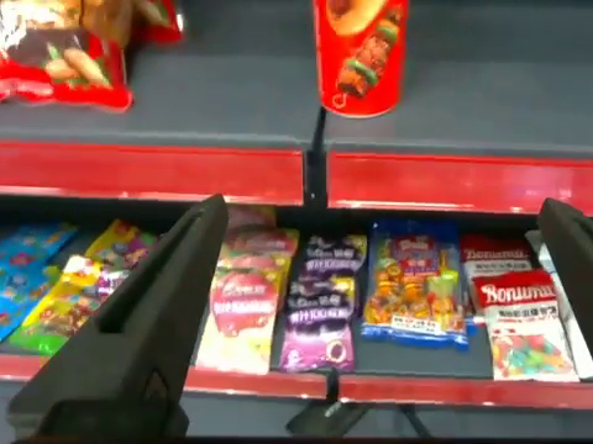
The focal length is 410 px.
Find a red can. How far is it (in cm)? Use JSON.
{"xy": [360, 25], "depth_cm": 26.6}
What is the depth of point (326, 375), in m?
0.594
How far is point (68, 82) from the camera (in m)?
0.327
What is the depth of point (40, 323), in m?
0.684
